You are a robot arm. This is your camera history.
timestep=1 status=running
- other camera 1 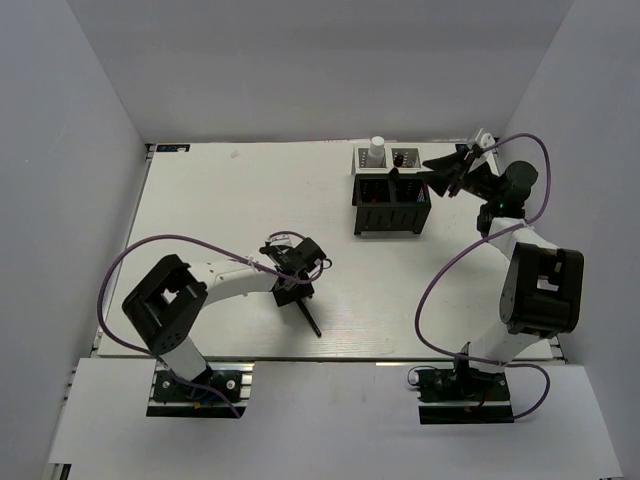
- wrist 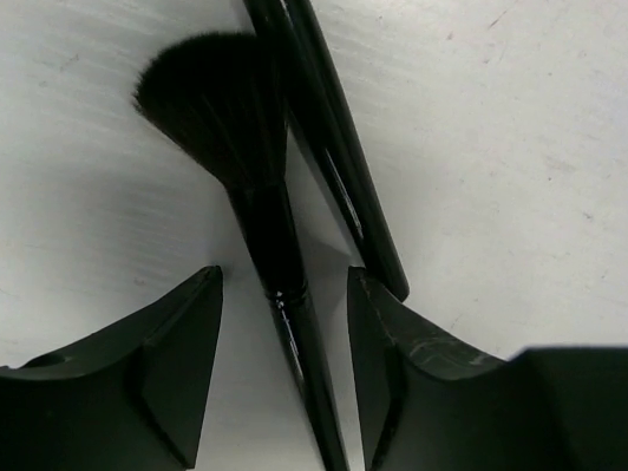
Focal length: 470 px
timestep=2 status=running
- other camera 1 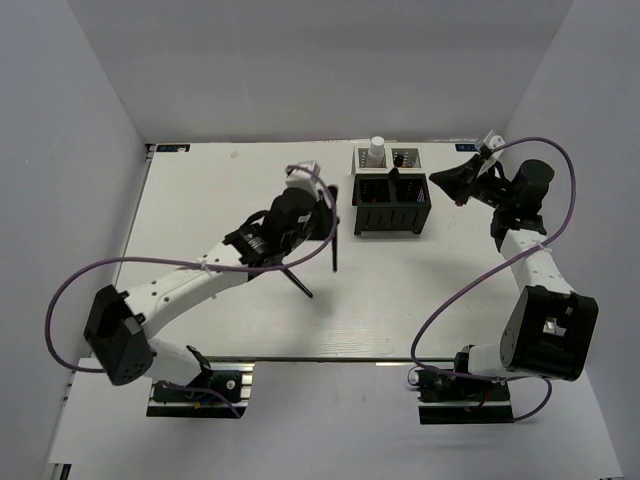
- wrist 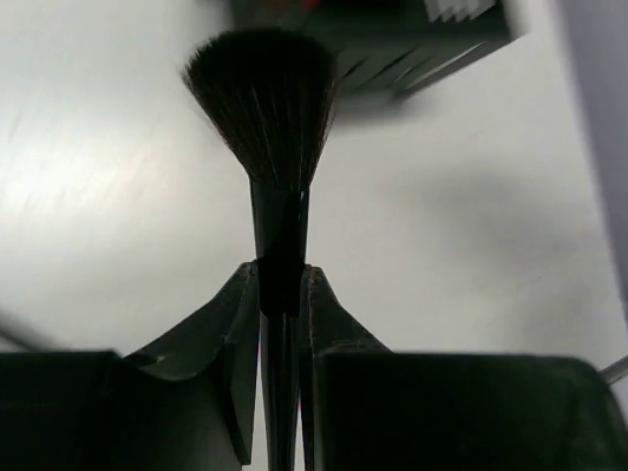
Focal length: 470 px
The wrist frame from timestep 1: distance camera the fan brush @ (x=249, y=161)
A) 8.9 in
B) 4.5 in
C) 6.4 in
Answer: B) 4.5 in
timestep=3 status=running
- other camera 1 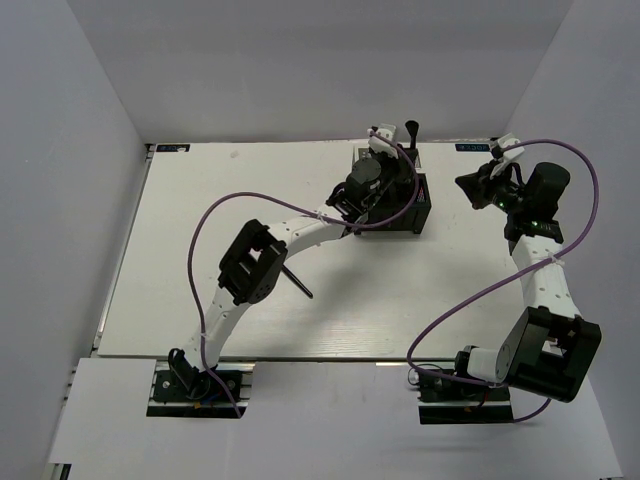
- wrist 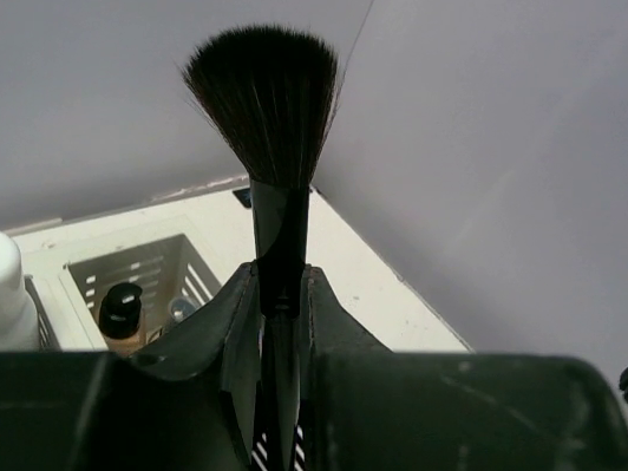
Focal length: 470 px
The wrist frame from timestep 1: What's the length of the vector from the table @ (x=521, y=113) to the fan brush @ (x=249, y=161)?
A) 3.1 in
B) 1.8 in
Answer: A) 3.1 in
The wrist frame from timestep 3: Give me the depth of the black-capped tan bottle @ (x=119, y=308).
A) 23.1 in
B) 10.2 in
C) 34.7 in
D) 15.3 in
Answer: B) 10.2 in
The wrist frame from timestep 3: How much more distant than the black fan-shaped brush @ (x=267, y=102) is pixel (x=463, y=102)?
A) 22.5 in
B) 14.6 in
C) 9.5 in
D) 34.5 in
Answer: B) 14.6 in
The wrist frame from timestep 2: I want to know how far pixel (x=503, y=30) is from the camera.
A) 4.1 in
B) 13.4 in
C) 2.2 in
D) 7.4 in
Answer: B) 13.4 in
